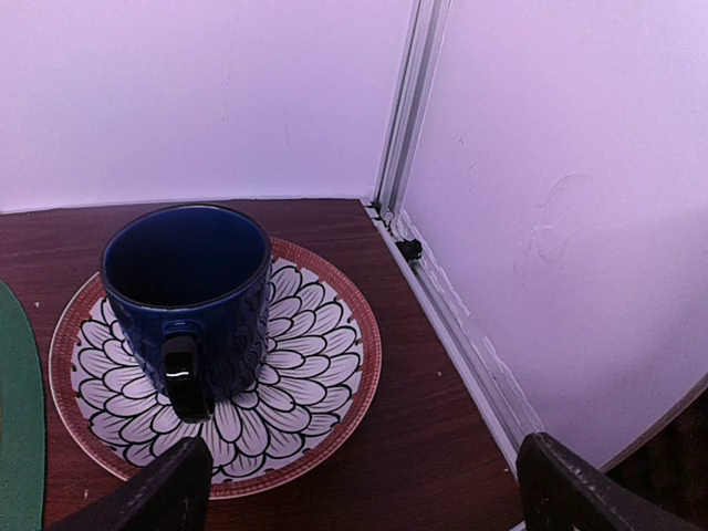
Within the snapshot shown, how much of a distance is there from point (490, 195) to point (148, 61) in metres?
0.369

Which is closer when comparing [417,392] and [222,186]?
[417,392]

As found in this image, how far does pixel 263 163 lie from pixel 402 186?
17.4cm

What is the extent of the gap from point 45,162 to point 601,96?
1.784ft

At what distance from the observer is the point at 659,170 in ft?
0.529

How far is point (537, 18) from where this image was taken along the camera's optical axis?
0.228 m

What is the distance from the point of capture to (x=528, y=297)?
0.915ft

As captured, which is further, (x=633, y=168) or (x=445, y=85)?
(x=445, y=85)

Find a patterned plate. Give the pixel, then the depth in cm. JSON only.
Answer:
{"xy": [321, 365], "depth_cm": 23.1}

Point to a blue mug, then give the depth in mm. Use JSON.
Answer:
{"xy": [188, 293], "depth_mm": 224}

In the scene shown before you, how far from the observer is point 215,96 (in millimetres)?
358

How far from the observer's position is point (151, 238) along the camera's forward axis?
19.2 centimetres

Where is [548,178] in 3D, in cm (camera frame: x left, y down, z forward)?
(-14.0, -6.2, 24.9)

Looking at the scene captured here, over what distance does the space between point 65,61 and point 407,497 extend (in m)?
0.493

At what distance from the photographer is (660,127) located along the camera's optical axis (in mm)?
155

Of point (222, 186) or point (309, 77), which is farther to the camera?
point (222, 186)

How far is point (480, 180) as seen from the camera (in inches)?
12.94

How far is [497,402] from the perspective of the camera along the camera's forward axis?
272 millimetres

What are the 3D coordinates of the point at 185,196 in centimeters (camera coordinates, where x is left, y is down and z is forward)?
(20.7, -7.9, 41.0)
